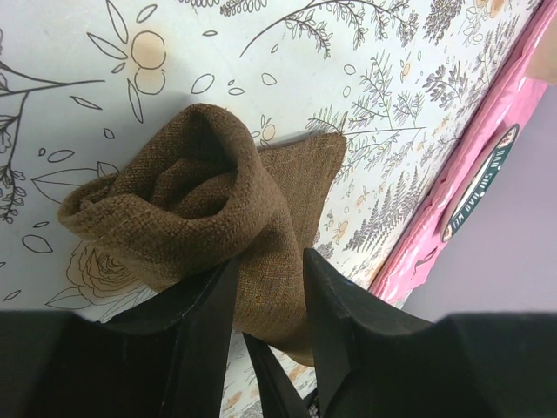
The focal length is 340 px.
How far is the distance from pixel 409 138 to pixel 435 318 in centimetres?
65.5

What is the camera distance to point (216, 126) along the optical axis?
11.5 centimetres

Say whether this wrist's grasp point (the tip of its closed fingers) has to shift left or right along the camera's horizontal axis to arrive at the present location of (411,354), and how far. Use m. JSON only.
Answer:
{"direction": "right", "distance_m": 0.019}

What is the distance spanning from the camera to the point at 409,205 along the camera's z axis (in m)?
0.378

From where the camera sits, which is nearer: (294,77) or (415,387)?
(415,387)

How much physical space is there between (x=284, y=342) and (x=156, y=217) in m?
0.130

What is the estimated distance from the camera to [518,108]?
0.498 metres

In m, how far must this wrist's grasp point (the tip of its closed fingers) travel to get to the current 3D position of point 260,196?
0.035

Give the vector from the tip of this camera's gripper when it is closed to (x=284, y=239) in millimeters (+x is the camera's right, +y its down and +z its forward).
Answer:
(7, -5, 9)

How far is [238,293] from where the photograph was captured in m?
0.160

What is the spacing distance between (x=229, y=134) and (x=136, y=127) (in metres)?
0.029

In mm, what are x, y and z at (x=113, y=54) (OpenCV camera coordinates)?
(-42, -41, 89)

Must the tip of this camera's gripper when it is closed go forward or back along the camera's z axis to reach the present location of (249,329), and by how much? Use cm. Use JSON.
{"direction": "forward", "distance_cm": 3.1}

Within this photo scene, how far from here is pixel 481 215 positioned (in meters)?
0.704

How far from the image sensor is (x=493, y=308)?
70.8 cm

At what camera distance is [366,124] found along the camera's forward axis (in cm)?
20.8

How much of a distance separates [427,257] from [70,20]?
0.666m

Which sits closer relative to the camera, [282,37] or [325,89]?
[282,37]

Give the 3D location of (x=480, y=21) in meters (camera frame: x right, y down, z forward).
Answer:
(0.158, -0.144, 0.255)

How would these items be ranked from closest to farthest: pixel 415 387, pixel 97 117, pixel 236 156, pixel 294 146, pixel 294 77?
pixel 415 387
pixel 97 117
pixel 236 156
pixel 294 77
pixel 294 146

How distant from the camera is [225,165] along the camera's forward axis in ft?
0.417

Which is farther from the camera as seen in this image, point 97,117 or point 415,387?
point 97,117

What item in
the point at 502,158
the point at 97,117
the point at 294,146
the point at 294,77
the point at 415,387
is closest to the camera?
the point at 415,387

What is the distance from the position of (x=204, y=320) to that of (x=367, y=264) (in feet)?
1.050

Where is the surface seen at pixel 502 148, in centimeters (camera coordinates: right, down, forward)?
(36.8, -10.1, 53.7)

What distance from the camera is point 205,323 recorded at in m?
0.084

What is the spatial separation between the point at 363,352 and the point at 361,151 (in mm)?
186
